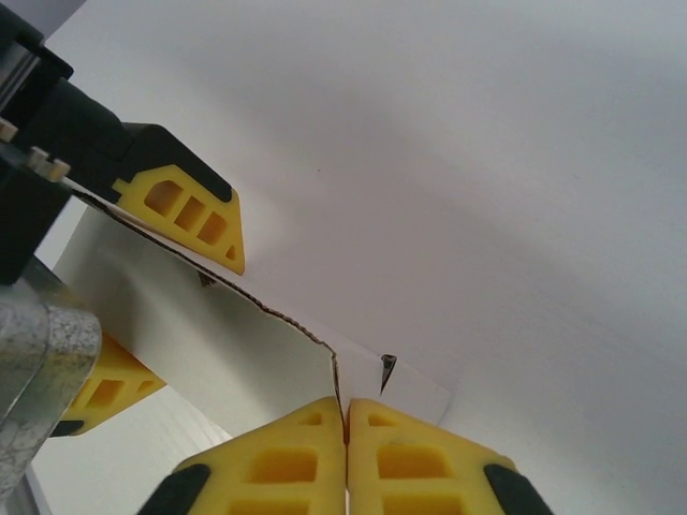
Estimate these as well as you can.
Q: Need the closer of the point at <326, 54> and the point at <602, 495> to the camera.
A: the point at <602, 495>
Q: How much farther from the viewer is the point at <646, 98> than the point at <392, 416>?
A: about 145 millimeters
Q: How far would I have to move to get from the point at <159, 93> to the point at <392, 416> in a straight line?
A: about 392 millimeters
Q: How far off is the point at <384, 46> from whoever took this picture?
A: about 308 millimeters
Q: Determine whether the point at <39, 96> or the point at <159, 93> is closer to the camera.
A: the point at <39, 96>
Q: Find the distance between the point at <602, 495> and the point at <646, 98>.
A: about 201 millimeters
